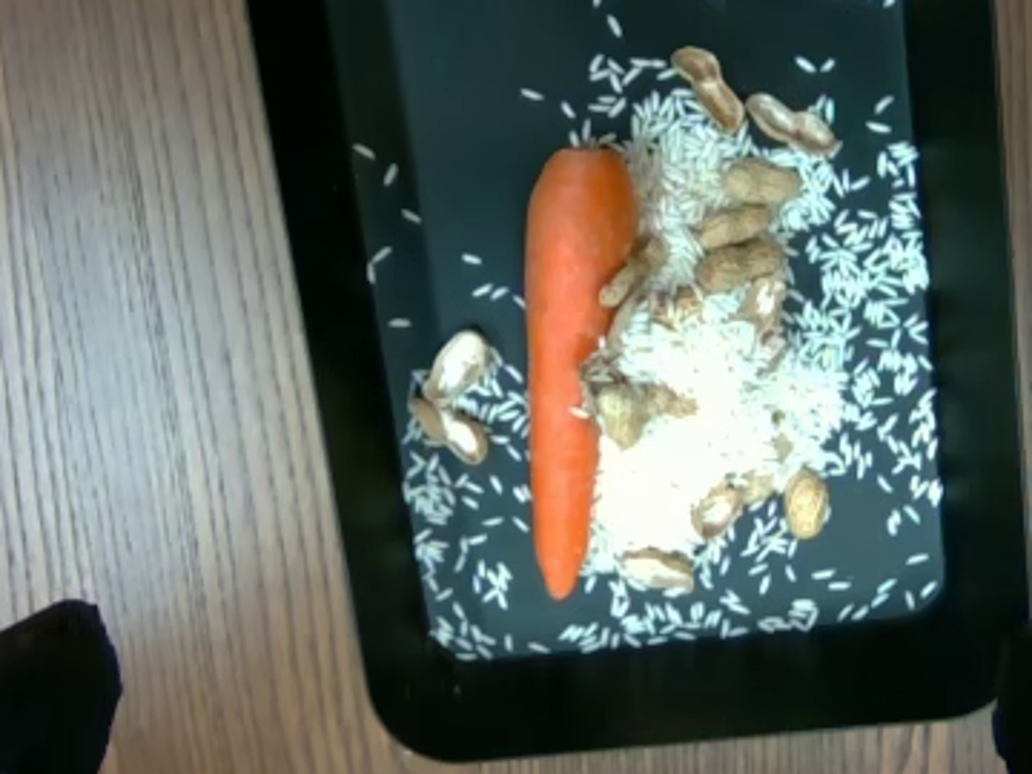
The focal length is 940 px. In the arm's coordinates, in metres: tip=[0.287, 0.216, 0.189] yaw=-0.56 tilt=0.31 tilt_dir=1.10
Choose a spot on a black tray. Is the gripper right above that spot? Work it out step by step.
Black tray: at (895, 669)
Spot straight below the gripper: (573, 362)
Gap right in the image ≈ 0.104 m
Gap up in the image ≈ -0.101 m
Image right, in the arm's axes = (cos(yaw), sin(yaw)) = (cos(-0.56), sin(-0.56)) = (0.847, -0.531)
Image up, in the arm's axes = (-sin(yaw), cos(yaw)) = (0.531, 0.847)
Move = gap right · image right + gap up · image up = 0.104 · (0.847, -0.531) + (-0.101) · (0.531, 0.847) = (0.034, -0.141) m
Goal = tip + move = (0.287, 0.216) + (0.034, -0.141) = (0.321, 0.075) m
Distance to move = √(0.034² + (-0.141)²) = 0.145 m
Lined up (within 0.02 m)? 0.145 ≥ 0.02, so no
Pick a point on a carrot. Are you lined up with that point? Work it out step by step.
Carrot: at (586, 204)
Spot straight below the gripper: (573, 362)
Gap right in the image ≈ 0.002 m
Gap up in the image ≈ 0.044 m
Image right, in the arm's axes = (cos(yaw), sin(yaw)) = (cos(-0.56), sin(-0.56)) = (0.847, -0.531)
Image up, in the arm's axes = (-sin(yaw), cos(yaw)) = (0.531, 0.847)
Move = gap right · image right + gap up · image up = 0.002 · (0.847, -0.531) + 0.044 · (0.531, 0.847) = (0.025, 0.036) m
Goal = tip + move = (0.287, 0.216) + (0.025, 0.036) = (0.312, 0.252) m
Distance to move = √(0.025² + 0.036²) = 0.044 m
Lined up (within 0.02 m)? 0.044 ≥ 0.02, so no
